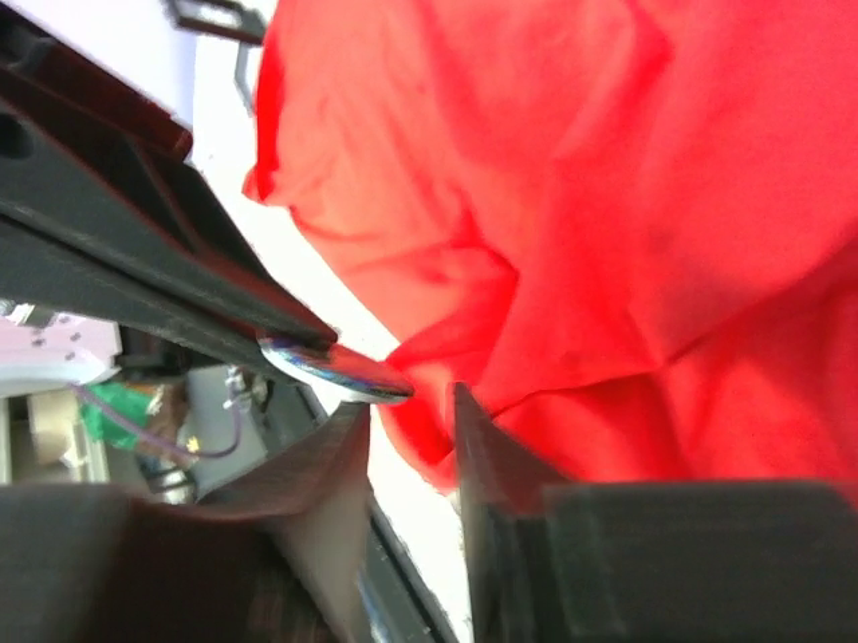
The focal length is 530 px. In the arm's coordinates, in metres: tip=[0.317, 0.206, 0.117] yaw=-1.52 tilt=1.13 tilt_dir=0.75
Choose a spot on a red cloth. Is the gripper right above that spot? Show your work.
Red cloth: pixel (587, 200)
Going straight down, the gripper lands at: (531, 372)
Error right in the image ≈ 0.001 m
Error up in the image ≈ 0.058 m
Image right, in the arm's axes = (cos(yaw), sin(yaw)) = (cos(-1.52), sin(-1.52)) = (0.051, -0.999)
Image up, in the arm's axes = (-sin(yaw), cos(yaw)) = (0.999, 0.051)
Move = error right × image right + error up × image up = 0.001 × (0.051, -0.999) + 0.058 × (0.999, 0.051) = (0.058, 0.002) m
New position = tip + move = (0.317, 0.206) + (0.058, 0.002) = (0.375, 0.208) m
Length of the move = √(0.058² + 0.002²) = 0.058 m
Lined up (within 0.02 m)? 0.058 ≥ 0.02, so no
